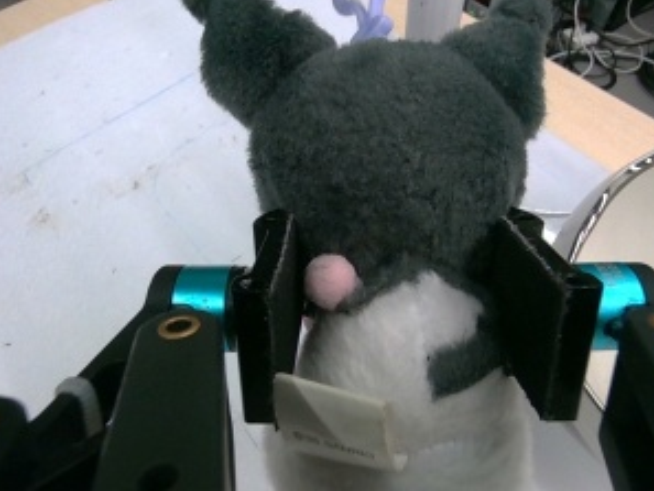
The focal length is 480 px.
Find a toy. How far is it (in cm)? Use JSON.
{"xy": [393, 124], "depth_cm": 7.5}
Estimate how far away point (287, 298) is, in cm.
7.6
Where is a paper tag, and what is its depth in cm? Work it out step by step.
Location: (335, 421)
Edges: (275, 408), (392, 440)
Span in pixels = √((392 - 275)² + (440 - 408)²) = 121 px
Actual span ≈ 1.9 cm
Distance from the camera = focal length × actual span / span in pixels = 480 × 1.9 / 121 = 7.5 cm
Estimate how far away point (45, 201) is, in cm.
28.1
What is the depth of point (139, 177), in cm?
28.8
